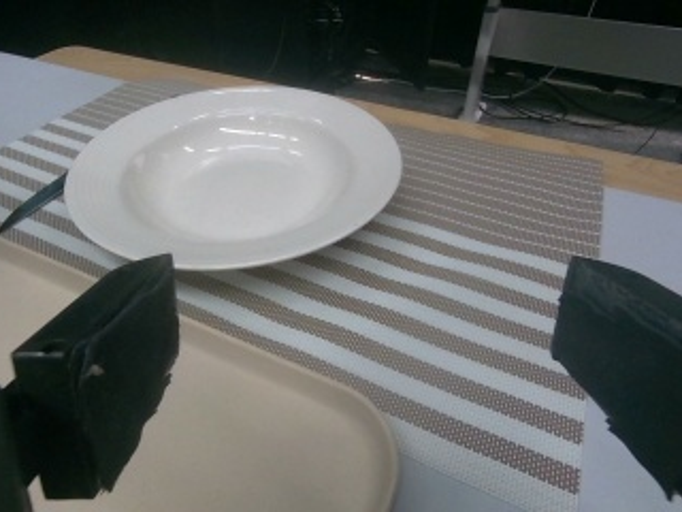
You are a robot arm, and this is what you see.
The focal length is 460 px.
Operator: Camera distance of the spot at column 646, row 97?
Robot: 1.88 m
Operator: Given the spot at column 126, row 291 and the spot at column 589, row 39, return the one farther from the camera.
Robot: the spot at column 589, row 39
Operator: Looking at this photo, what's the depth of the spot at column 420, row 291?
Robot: 0.26 m
